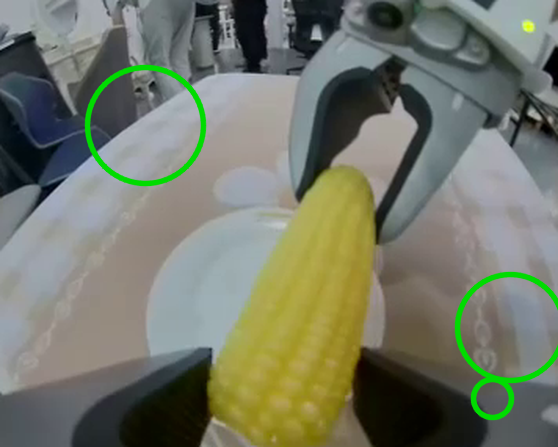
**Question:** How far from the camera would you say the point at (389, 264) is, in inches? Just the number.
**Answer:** 6.7

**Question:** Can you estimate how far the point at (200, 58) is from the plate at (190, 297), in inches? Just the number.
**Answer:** 156.0

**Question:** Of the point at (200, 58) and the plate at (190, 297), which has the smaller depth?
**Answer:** plate at (190, 297)

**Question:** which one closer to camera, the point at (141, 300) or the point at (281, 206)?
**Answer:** point at (141, 300)

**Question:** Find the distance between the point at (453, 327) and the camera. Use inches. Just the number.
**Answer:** 5.3

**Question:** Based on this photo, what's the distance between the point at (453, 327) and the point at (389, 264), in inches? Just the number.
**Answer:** 2.6

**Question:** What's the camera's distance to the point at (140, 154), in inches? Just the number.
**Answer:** 11.1

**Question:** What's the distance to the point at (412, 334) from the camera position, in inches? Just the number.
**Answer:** 5.3

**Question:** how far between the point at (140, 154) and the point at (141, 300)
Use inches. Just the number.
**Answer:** 8.4

